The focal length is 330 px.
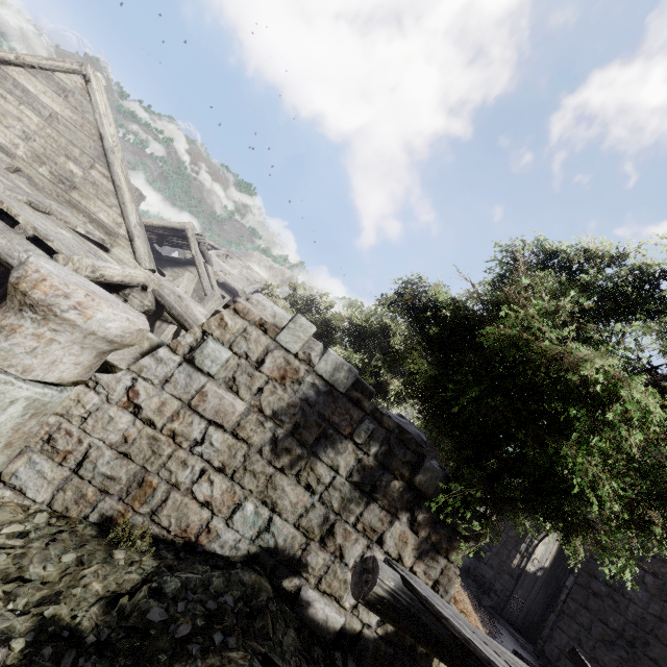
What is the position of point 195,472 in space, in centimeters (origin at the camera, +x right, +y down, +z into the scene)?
(-164, 166, 397)

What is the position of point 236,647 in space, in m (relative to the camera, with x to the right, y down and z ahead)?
(-0.89, 2.86, 3.03)

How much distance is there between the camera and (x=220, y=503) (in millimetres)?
4000

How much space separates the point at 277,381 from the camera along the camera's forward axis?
428 cm

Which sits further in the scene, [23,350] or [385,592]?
[385,592]

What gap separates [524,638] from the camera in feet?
35.7

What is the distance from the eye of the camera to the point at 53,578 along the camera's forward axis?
2.84 m

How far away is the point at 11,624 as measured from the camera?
2404 millimetres

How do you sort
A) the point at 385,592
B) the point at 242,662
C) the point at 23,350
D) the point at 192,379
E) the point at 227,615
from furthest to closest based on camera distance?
the point at 192,379 > the point at 227,615 > the point at 242,662 > the point at 385,592 > the point at 23,350

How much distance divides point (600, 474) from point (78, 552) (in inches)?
197

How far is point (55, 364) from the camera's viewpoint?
1.52m

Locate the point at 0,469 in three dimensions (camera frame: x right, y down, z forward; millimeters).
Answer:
(-1572, 642, 1574)

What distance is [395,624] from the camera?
2.30 m

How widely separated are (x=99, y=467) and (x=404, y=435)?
3702 millimetres

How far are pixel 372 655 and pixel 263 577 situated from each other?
6.02 ft

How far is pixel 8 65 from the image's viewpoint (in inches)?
320

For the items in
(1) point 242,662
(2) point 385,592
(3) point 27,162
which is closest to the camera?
(2) point 385,592

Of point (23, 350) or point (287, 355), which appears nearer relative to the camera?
point (23, 350)

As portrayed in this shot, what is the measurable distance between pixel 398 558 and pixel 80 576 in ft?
11.6

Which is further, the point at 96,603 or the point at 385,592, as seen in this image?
the point at 96,603

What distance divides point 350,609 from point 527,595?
1046 cm

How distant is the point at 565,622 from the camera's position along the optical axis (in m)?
9.11

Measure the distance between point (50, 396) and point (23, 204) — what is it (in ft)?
24.5
